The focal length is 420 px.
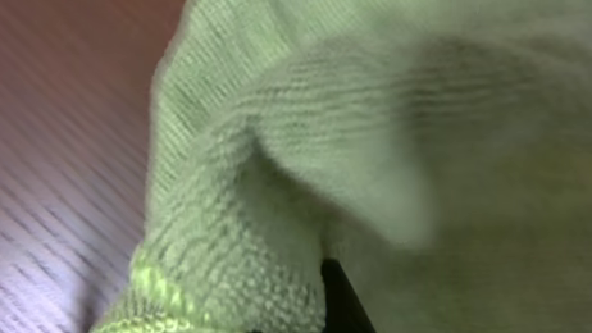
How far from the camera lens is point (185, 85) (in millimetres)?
130

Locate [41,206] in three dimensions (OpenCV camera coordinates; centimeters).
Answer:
(-7.7, 1.2, 12.8)

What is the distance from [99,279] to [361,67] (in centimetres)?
10.1

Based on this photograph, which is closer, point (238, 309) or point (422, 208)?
point (238, 309)

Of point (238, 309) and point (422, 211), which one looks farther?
point (422, 211)

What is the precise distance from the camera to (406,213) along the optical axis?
0.125 metres

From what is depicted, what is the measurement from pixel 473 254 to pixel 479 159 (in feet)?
0.098

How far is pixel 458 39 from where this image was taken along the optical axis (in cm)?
13.4

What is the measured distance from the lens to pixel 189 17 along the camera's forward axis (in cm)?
13.4

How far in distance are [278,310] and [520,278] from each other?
0.306 feet

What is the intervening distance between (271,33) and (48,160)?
0.080 meters

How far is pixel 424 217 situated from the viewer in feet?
0.418

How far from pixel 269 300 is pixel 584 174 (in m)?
0.119

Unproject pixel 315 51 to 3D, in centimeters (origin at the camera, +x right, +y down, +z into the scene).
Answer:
(0.6, -3.6, 12.7)

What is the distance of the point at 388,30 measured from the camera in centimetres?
13.6

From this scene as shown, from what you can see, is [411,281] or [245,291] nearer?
[245,291]

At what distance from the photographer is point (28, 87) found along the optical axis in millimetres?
130

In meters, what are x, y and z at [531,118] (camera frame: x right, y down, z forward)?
(0.076, -0.015, 0.131)

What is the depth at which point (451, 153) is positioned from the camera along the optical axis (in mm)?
129

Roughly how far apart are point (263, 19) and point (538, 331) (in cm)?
13.1

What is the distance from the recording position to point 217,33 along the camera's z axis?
13.2cm
